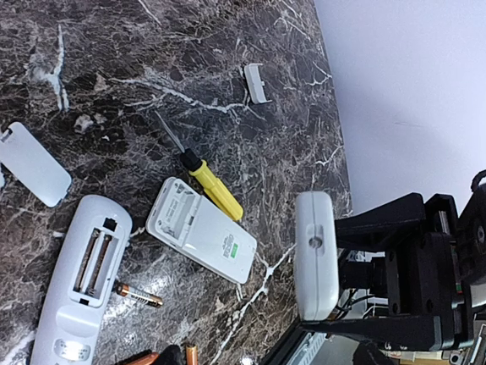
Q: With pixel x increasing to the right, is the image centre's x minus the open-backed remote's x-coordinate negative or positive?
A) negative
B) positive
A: B
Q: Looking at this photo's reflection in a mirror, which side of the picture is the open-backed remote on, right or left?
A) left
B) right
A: B
